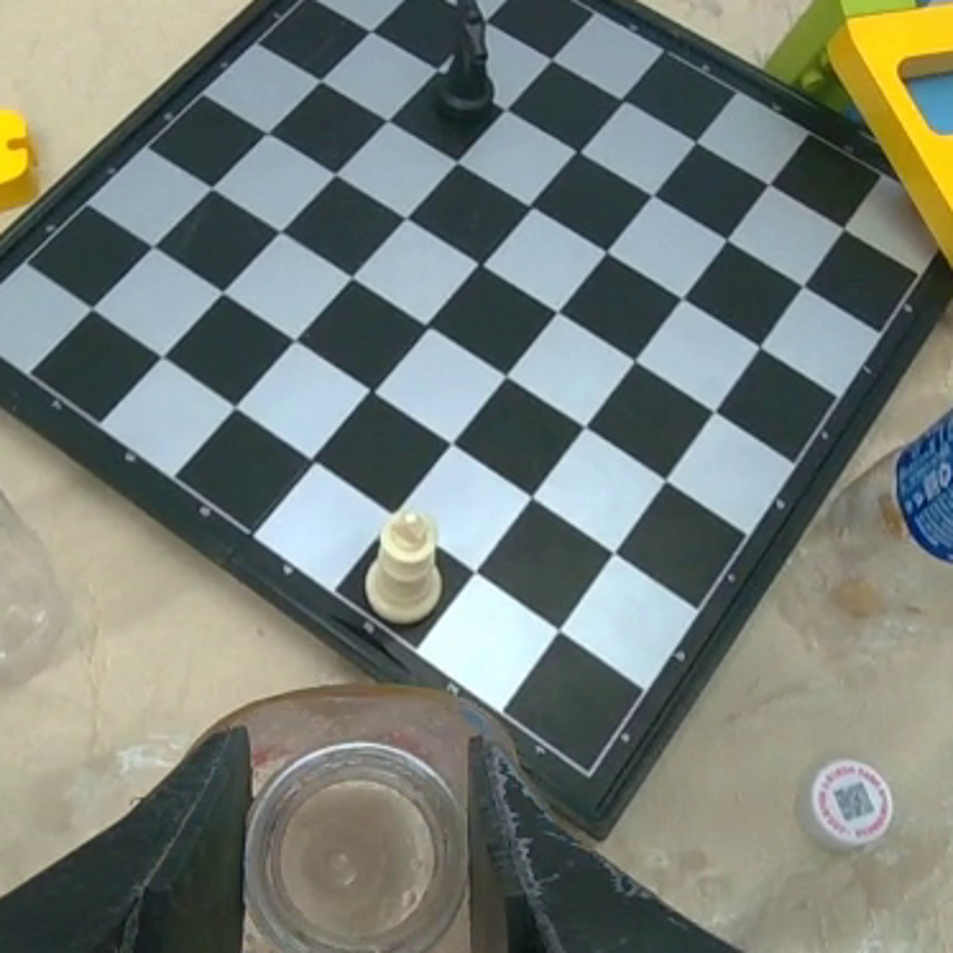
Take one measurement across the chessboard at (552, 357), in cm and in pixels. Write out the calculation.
Real span ~ 31.1 cm
Endpoints: (172, 83), (796, 533)
Span in pixels = sqrt((796 - 172)**2 + (533 - 83)**2) = 769 px
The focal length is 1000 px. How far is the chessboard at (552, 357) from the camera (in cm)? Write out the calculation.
Distance from the camera = focal length * real span / span in pixels = 1000 * 31.1 / 769 = 40.4 cm
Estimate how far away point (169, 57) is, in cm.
44.6
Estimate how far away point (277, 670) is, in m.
0.357
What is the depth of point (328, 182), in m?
0.400
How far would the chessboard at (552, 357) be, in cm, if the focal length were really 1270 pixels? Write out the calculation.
Distance from the camera = focal length * real span / span in pixels = 1270 * 31.1 / 769 = 51.4 cm
